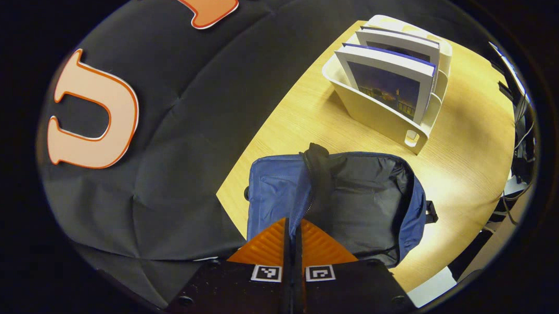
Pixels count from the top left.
nearest pick (the surface at (174, 211), the surface at (164, 91)): The surface at (164, 91).
the surface at (183, 157) range from camera: 40.9 centimetres.
shallower of the surface at (181, 200) and the surface at (244, 253): The surface at (244, 253).
farther-by the surface at (293, 132) vs the surface at (350, 220): 18.2 centimetres.
